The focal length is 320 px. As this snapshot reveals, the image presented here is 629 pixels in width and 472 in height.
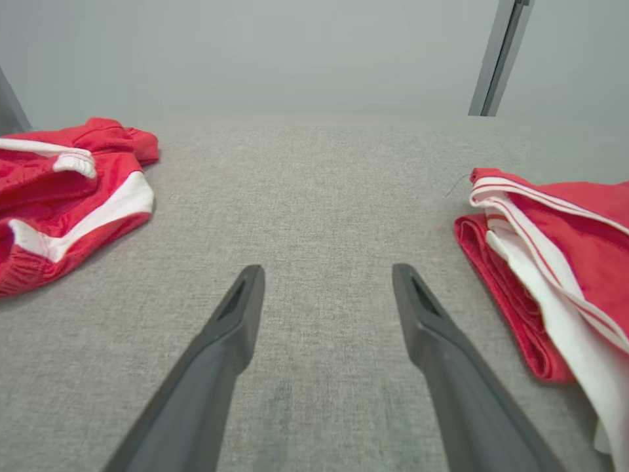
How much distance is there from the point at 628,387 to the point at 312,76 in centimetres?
66.6

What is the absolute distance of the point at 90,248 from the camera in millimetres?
200

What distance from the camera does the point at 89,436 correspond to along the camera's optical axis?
0.435ft

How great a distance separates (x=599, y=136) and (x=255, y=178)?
383 millimetres

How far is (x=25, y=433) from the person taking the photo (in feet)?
0.44

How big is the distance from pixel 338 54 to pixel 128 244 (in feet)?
1.85

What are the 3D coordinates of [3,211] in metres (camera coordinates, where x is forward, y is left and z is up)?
(0.206, 0.195, 0.015)

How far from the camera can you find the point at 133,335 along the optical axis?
0.539 feet

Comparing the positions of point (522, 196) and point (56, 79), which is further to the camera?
point (56, 79)

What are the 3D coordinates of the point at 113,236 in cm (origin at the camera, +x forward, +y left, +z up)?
(21.6, 13.1, -0.1)

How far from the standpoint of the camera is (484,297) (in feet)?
0.56

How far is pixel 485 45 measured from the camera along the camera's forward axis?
1.973ft

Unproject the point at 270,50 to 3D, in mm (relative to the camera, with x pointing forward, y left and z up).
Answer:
(625, 82, 351)

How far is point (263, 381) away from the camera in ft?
0.47

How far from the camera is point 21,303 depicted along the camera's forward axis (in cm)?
18.5

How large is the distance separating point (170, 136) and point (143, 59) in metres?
0.41

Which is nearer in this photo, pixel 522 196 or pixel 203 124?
pixel 522 196

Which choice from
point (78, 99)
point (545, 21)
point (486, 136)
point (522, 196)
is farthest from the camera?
point (78, 99)

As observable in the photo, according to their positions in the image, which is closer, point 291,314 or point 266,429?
point 266,429

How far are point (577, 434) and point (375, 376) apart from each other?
89 mm

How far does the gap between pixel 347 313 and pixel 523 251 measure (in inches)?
3.96

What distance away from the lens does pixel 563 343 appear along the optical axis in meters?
0.13

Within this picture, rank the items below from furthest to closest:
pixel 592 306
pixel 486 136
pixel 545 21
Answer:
pixel 545 21 > pixel 486 136 > pixel 592 306
